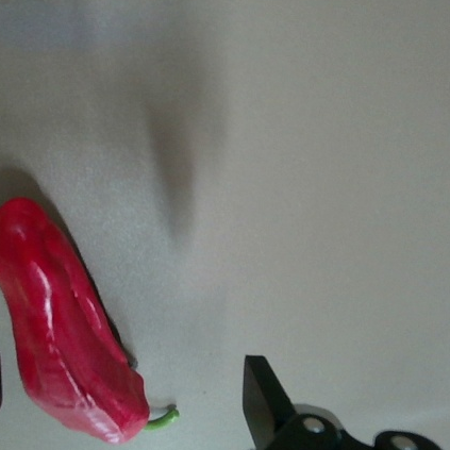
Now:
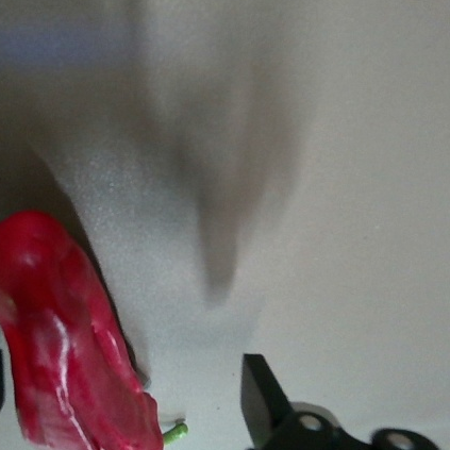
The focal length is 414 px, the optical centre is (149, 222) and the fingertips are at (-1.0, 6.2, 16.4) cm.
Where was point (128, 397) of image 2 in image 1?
[111, 360]
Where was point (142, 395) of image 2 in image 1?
[126, 365]
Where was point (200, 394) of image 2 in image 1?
[185, 376]
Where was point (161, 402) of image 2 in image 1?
[149, 383]
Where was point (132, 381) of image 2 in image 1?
[115, 349]
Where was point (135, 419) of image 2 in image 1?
[119, 380]
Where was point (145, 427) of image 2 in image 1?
[129, 390]
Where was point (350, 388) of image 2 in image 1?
[327, 371]
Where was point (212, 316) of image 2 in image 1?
[181, 295]
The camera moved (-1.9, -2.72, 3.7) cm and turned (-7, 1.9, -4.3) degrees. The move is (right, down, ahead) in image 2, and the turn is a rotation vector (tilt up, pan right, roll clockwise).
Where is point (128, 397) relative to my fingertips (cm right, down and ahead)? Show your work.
Same point in image 1: (111, 360)
Lens distortion: small
Without the rotation = (111, 360) rotated by (7, -1.9, 4.3) degrees = (90, 303)
Shift in y = 303 - 397 = -94 px
Pixels from centre = 303 - 222 = 81 px
Depth = (focal length * move down - pixels from centre * move ahead) / shift = (414 * (-2.72) - 81 * 3.7) / (-94) = (-1126.08 - 299.7) / (-94) = -1425.78 / (-94) = 15.2 cm
Right of the camera = (x - centre x) * depth / focal length = (128 - 149) * 15.2 / 414 = -0.8 cm
Down from the camera = (y - centre y) * depth / focal length = (397 - 222) * 15.2 / 414 = 6.4 cm
Offset = (right, down, depth) - fingertips = (-0.8, 6.4, 15.2) - (-1.0, 6.2, 16.4) = (0.2, 0.2, -1.2) cm
Is that point where the fingertips would close? yes
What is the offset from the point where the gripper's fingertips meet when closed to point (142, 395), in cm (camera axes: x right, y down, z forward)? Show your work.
Same point in image 1: (126, 365)
Lens distortion: small
Without the rotation = (126, 365) rotated by (7, -1.9, 4.3) degrees = (105, 308)
Shift in y = 308 - 395 = -87 px
Pixels from centre = 308 - 222 = 86 px
Depth = (focal length * move down - pixels from centre * move ahead) / shift = (414 * (-2.72) - 86 * 3.7) / (-87) = (-1126.08 - 318.2) / (-87) = -1444.28 / (-87) = 16.6 cm
Right of the camera = (x - centre x) * depth / focal length = (142 - 149) * 16.6 / 414 = -0.3 cm
Down from the camera = (y - centre y) * depth / focal length = (395 - 222) * 16.6 / 414 = 6.9 cm
Offset = (right, down, depth) - fingertips = (-0.3, 6.9, 16.6) - (-1.0, 6.2, 16.4) = (0.7, 0.7, 0.2) cm
Is that point where the fingertips would close? yes
